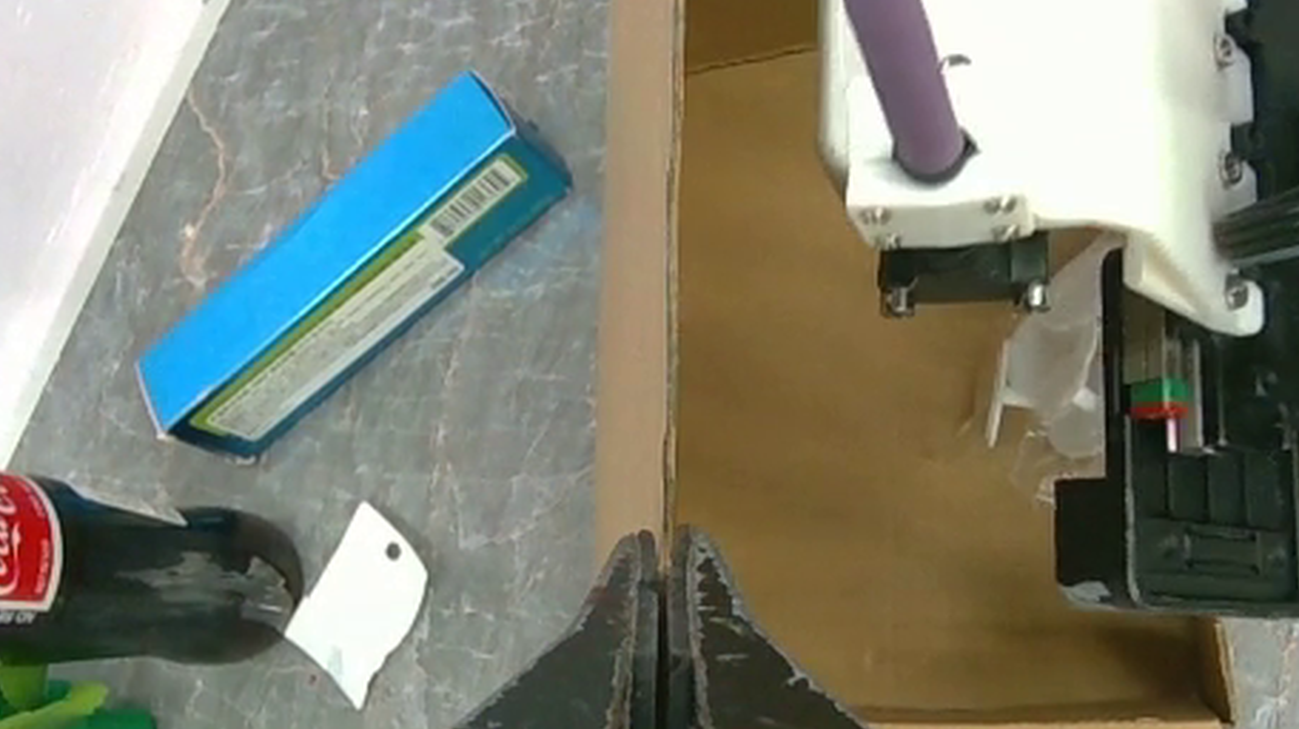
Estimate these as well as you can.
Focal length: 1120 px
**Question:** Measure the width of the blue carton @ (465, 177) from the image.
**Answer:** 5.9 centimeters, roughly.

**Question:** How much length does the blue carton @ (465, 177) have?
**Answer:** Around 18.9 centimeters, longest side.

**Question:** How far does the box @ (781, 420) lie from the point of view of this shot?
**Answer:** I'd estimate 41.5 centimeters.

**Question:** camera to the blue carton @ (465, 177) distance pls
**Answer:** The depth is 42.5 centimeters.

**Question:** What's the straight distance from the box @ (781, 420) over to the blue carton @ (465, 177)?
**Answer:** ~15.1 centimeters

